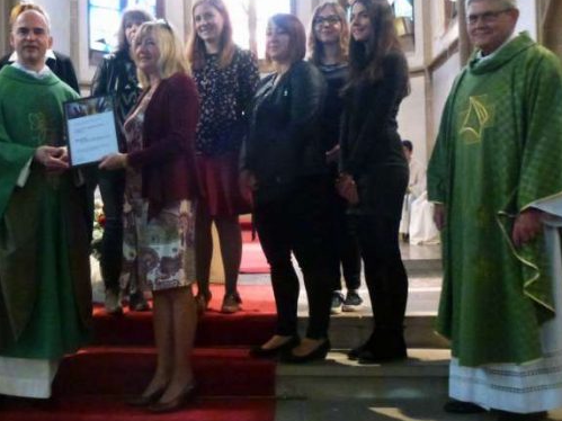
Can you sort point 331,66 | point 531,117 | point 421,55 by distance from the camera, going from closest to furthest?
1. point 531,117
2. point 331,66
3. point 421,55

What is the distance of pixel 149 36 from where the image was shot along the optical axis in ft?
9.24

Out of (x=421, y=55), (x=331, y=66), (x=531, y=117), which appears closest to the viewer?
(x=531, y=117)

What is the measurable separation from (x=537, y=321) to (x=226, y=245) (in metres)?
1.43

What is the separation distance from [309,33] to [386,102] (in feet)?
2.03

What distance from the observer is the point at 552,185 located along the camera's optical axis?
246 cm

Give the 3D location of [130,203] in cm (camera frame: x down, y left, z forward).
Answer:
(-3, 61, 292)

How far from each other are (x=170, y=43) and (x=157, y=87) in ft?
0.59

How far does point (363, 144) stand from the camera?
112 inches

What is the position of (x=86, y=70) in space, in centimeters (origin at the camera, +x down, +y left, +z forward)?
(-243, 338, 1239)

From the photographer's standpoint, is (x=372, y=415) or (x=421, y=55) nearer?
(x=372, y=415)

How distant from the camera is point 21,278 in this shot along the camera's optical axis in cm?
280

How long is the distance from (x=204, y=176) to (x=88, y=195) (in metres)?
0.54

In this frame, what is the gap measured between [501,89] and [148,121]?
4.37 feet

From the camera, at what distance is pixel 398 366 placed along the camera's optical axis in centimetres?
299

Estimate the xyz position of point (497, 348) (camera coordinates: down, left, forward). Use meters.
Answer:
(0.49, -0.77, 2.56)

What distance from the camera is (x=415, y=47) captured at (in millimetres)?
11813

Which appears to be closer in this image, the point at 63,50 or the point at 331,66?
the point at 331,66

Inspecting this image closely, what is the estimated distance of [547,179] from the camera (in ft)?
8.08

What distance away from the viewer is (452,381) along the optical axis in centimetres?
276

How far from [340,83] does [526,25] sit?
4.62m

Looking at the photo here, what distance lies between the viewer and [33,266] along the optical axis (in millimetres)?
2830

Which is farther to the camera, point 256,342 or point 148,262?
point 256,342
